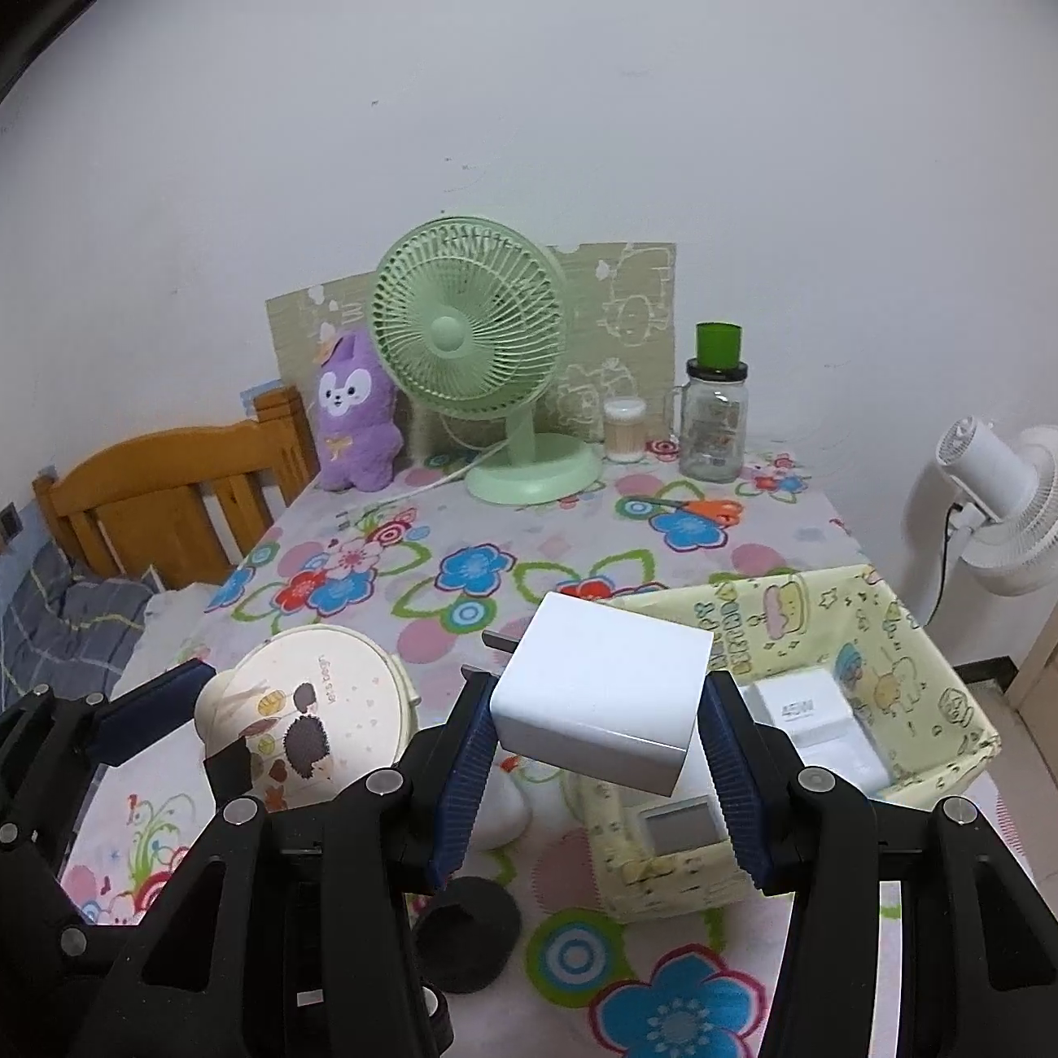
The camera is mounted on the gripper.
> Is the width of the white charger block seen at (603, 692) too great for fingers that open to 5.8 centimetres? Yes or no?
no
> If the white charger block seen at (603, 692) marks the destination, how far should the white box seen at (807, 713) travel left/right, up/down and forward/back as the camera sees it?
12.5 centimetres to the left, then 6.4 centimetres up, then 16.6 centimetres back
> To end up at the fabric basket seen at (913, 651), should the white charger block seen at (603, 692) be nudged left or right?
right
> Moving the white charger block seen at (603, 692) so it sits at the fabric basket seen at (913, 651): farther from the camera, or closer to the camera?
farther
